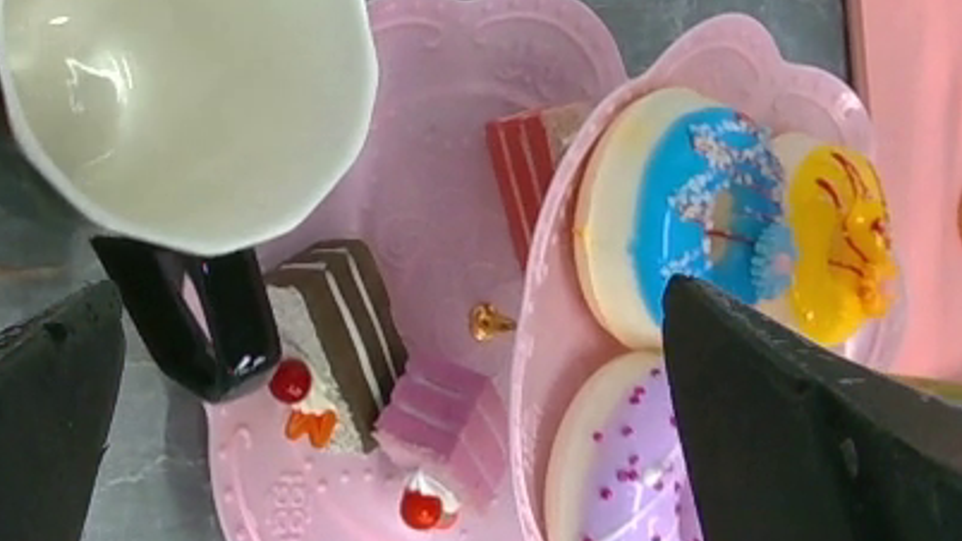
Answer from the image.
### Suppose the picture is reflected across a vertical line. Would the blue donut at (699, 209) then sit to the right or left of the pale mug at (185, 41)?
Left.

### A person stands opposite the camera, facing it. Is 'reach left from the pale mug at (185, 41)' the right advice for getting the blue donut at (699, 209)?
Yes.

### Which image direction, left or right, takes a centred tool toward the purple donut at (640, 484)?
Right.

